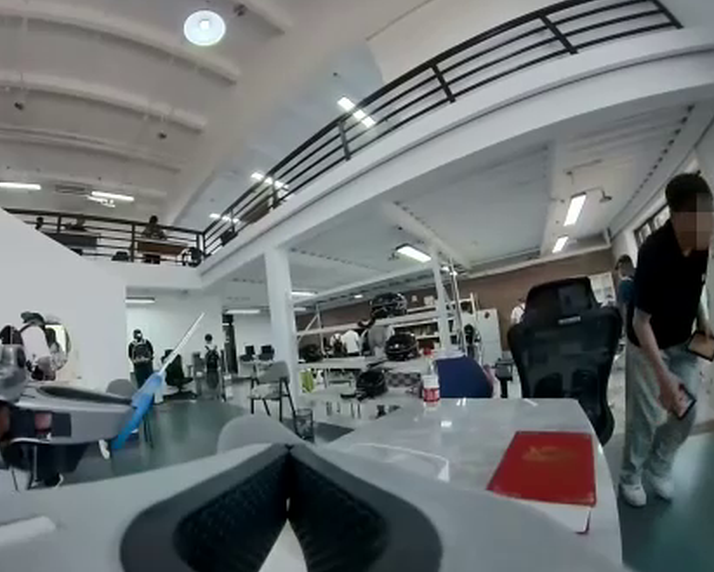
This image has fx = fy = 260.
(1) What distance separates the spot at pixel (224, 99) from the camera? No need to be exact.
Solution: I'd say 4.6 m.
(2) Need to know if the scissors seen at (141, 399) is further from the camera than the spot at pixel (259, 336).
Solution: No
(3) 7 m — is the spot at pixel (146, 242) closer than that to the camera?
Solution: Yes
(4) Tell me the distance from the viewpoint to the spot at pixel (162, 164). No need to be exact.
Solution: Estimated at 5.2 m.
(5) So how far away from us is the spot at pixel (224, 167) in this picture? No need to be exact.
Solution: I'd estimate 5.0 m.
(6) Find the depth of the spot at pixel (185, 197). No need to be exact.
Solution: Close to 5.6 m.
(7) Is it more than 5 m from the camera to the spot at pixel (433, 138)?
Solution: No
